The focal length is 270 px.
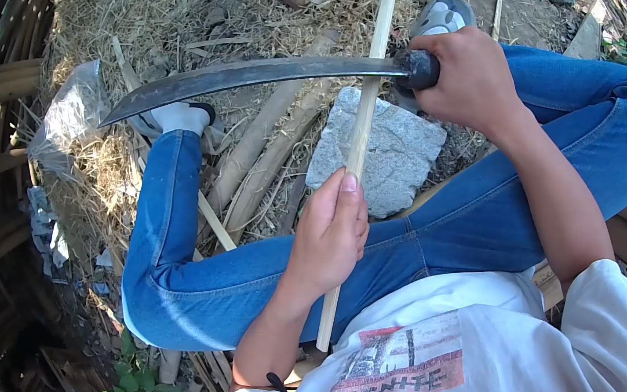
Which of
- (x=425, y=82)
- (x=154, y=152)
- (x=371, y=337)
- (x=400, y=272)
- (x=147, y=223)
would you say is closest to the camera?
(x=425, y=82)

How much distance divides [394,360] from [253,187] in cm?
43.3

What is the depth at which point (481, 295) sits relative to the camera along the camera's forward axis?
246 mm

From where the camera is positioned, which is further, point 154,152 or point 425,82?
point 154,152

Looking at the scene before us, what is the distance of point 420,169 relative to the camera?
0.43 metres

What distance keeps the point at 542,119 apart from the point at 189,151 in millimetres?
608

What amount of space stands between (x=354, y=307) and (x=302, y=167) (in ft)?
1.05

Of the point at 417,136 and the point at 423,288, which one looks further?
the point at 417,136

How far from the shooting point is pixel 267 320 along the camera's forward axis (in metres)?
0.26

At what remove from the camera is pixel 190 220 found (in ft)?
1.50

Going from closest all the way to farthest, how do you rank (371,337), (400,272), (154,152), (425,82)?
(425,82) < (371,337) < (400,272) < (154,152)

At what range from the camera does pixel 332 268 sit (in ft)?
0.72

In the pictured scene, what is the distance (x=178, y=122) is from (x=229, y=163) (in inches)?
5.89

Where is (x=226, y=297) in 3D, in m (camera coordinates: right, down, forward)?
(-0.119, 0.130, 0.329)

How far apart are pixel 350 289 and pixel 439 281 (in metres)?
0.12

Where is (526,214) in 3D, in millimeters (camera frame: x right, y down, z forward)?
(262, 15, 258)

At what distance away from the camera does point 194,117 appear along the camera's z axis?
534 millimetres

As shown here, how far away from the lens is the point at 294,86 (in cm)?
50.1

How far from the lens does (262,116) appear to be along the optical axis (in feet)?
1.69

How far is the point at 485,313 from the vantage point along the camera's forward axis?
189mm

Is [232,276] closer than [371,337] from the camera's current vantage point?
No

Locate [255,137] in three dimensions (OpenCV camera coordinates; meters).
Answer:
(-0.118, -0.118, 0.527)

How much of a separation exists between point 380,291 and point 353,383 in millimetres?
148
